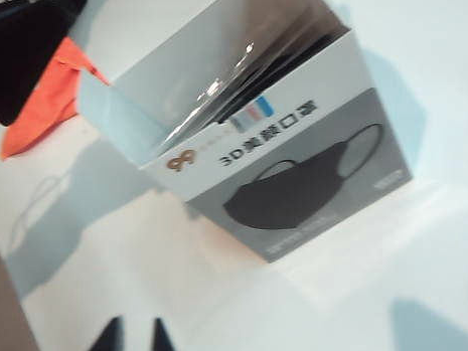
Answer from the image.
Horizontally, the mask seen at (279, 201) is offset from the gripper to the right.
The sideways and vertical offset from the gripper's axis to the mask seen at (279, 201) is 7 centimeters right and 9 centimeters down.
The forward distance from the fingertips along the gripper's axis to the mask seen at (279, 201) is 17 centimeters.
